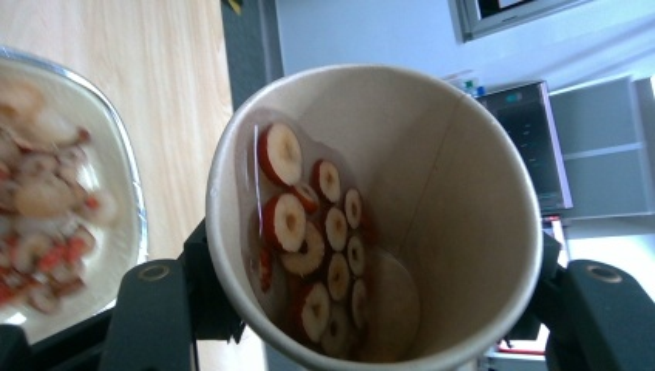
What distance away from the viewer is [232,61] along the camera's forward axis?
142.7 cm

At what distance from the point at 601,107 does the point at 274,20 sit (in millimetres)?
1622

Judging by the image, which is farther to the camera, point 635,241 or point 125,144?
point 635,241

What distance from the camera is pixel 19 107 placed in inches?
6.68

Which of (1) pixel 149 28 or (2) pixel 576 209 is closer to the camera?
(1) pixel 149 28

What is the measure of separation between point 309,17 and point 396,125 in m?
1.674

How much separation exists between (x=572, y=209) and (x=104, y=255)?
6.339ft

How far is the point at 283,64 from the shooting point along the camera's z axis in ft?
5.466

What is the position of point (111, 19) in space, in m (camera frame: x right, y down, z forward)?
(-0.225, -0.174, 0.349)

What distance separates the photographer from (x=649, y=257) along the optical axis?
178.5 cm

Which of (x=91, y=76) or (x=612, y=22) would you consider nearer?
(x=91, y=76)

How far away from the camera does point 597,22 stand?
1.107 meters

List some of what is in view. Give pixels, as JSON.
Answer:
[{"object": "cup", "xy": [431, 155]}]

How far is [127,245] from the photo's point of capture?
20.4 cm

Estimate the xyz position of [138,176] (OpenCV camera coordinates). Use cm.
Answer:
(-11.7, -0.5, 20.8)

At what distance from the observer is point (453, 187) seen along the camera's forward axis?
98mm

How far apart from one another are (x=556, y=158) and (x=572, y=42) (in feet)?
1.756

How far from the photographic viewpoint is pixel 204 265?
7.5 centimetres
